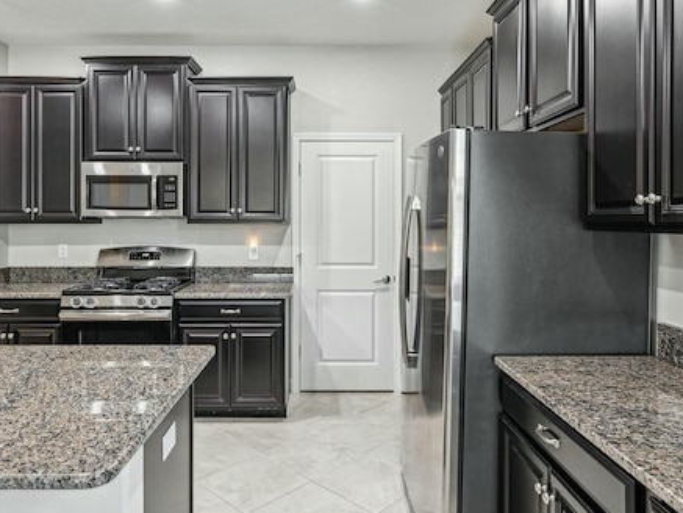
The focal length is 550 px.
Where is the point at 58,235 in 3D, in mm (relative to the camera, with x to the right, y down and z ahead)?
(-2280, -180, 4602)

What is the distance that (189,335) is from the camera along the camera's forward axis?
156 inches

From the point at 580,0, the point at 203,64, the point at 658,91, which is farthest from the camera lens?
the point at 203,64

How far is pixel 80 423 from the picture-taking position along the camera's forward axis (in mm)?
1447

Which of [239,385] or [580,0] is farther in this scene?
[239,385]

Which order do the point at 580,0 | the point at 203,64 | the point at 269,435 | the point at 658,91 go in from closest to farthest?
the point at 658,91 → the point at 580,0 → the point at 269,435 → the point at 203,64

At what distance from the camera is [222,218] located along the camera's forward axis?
4.20m

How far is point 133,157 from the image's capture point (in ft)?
13.6

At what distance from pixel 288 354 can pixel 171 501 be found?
2.55 m

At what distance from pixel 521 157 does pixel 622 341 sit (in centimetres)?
84

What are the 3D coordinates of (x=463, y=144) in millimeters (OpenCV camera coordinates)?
(466, -428, 2072)

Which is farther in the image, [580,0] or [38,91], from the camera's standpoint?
[38,91]

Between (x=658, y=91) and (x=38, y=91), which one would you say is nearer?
(x=658, y=91)

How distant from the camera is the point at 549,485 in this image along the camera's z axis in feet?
5.70

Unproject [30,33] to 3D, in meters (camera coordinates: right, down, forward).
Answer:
(-2.38, -1.71, 4.28)

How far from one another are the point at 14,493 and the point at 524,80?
2337 mm

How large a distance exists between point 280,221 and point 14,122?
83.0 inches

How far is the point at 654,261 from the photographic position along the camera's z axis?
7.07 ft

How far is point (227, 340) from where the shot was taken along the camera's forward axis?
3.97 meters

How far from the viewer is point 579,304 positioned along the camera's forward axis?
2.14 metres

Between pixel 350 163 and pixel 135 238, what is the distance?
1.84 meters

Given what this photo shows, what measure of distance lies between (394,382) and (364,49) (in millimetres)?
2744

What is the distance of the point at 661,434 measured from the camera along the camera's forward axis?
138 centimetres
